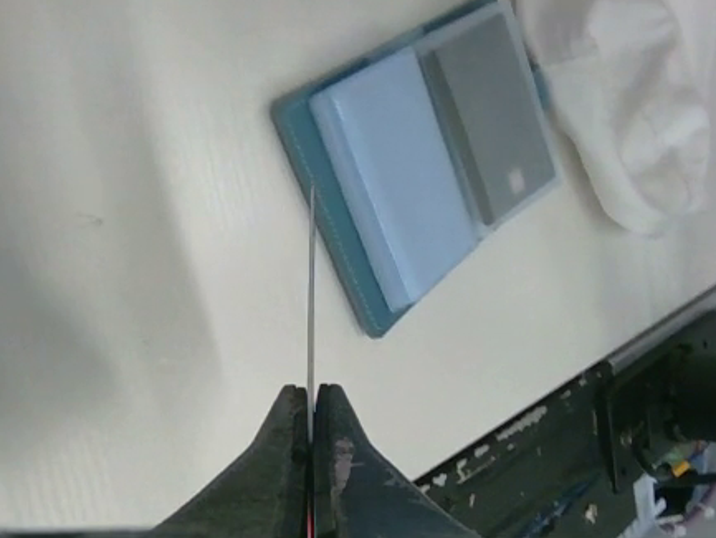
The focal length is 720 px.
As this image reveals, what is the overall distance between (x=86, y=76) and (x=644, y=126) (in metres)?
0.31

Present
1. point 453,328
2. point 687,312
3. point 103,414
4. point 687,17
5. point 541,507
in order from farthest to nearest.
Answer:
point 687,312 → point 687,17 → point 541,507 → point 453,328 → point 103,414

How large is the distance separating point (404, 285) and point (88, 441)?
140 mm

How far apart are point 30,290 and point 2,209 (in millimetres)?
24

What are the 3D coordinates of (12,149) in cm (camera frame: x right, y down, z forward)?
(-9.9, -3.4, 20.2)

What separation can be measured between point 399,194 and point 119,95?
0.394 feet

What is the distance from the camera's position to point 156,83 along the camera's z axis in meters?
0.23

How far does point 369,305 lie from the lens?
11.53 inches

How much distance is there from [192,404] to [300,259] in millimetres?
70

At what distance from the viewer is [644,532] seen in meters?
0.48

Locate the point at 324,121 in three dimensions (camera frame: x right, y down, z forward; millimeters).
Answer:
(-13, -55, 272)

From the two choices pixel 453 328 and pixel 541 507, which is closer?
pixel 453 328

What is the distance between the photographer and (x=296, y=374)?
0.901 feet

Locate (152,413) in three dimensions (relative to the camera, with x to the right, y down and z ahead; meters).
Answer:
(-0.068, 0.048, 0.231)

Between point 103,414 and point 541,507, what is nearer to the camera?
point 103,414

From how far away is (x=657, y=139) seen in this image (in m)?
0.41

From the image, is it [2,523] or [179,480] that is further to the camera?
[179,480]

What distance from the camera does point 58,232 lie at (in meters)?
0.21

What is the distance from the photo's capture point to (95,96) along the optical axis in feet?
0.72

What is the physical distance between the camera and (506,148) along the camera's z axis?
34.9 centimetres

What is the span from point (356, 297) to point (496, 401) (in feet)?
0.40

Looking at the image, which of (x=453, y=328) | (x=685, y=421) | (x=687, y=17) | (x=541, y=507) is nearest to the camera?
(x=453, y=328)

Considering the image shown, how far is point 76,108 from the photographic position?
215 mm
